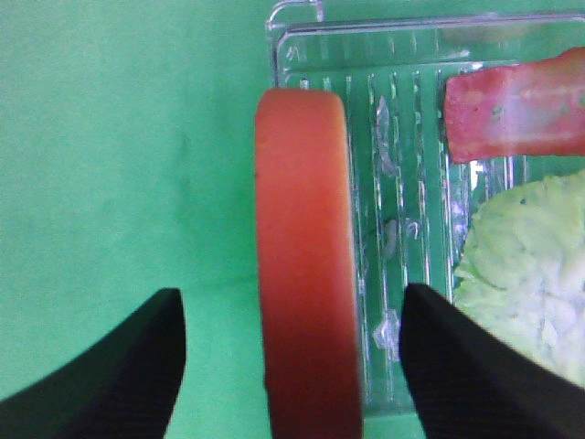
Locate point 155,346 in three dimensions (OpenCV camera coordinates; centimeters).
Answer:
(-2.9, 3.1, 9.7)

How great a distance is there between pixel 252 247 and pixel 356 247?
0.169 ft

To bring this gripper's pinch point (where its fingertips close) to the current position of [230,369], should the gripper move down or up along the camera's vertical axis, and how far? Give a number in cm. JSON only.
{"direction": "down", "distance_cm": 5.2}

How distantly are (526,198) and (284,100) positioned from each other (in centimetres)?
15.2

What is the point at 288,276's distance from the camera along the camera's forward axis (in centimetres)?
9.3

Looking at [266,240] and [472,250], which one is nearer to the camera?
[266,240]

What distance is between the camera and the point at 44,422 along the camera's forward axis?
0.063 meters

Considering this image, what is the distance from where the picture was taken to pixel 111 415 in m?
0.074

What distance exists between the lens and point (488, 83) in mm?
218

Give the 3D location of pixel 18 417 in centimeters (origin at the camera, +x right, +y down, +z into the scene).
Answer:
(-3.9, 3.1, 6.4)

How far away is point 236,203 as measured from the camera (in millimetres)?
219

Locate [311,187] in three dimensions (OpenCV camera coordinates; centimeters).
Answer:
(0.4, -0.2, 8.8)

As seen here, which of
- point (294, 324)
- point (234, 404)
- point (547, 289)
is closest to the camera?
point (294, 324)

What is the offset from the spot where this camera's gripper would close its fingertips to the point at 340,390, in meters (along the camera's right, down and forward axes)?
(0.010, 0.008, -0.027)

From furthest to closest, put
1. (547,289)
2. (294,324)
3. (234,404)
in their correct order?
(234,404)
(547,289)
(294,324)

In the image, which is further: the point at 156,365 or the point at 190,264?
the point at 190,264

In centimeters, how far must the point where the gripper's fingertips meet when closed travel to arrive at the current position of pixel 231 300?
10.6

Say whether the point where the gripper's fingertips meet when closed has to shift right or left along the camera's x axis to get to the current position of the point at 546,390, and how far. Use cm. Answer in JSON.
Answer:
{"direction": "right", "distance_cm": 4.0}

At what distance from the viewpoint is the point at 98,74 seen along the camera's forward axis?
0.211 m

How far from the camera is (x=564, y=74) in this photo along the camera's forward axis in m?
0.197

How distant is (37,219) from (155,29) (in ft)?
0.342

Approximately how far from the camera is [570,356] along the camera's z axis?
7.74 inches

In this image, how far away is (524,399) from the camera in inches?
2.69

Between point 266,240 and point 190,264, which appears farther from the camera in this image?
point 190,264

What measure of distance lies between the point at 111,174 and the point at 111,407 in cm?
15.8

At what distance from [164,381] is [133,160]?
135 millimetres

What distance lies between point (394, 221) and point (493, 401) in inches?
6.10
